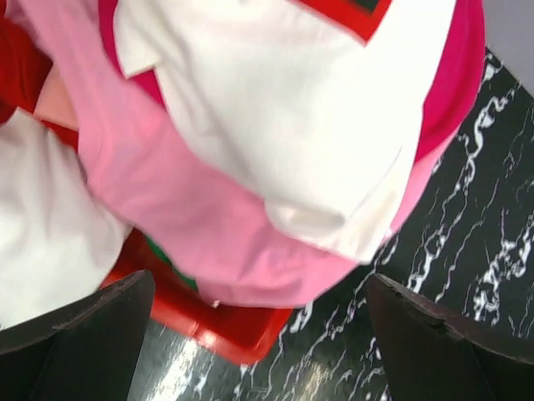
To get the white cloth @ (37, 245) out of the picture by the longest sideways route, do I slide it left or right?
right
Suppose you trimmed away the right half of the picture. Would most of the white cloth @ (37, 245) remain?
yes
